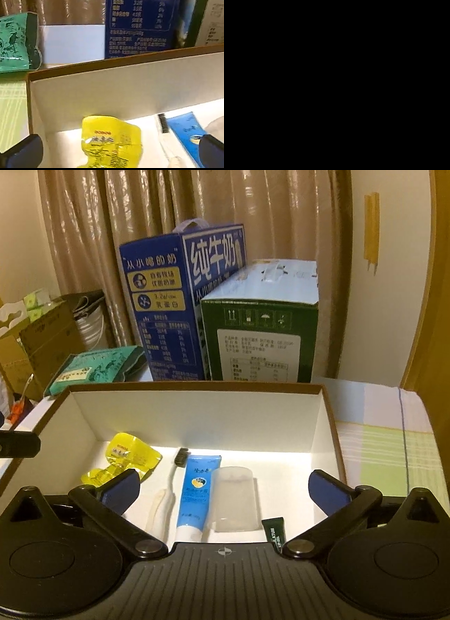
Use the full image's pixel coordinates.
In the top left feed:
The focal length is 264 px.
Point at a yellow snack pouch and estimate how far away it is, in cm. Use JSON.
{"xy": [106, 155], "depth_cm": 30.6}
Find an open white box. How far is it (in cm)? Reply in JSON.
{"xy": [145, 67], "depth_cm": 29.9}
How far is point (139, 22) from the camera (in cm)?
33.1
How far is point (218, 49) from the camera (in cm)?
31.4
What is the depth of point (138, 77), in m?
0.307
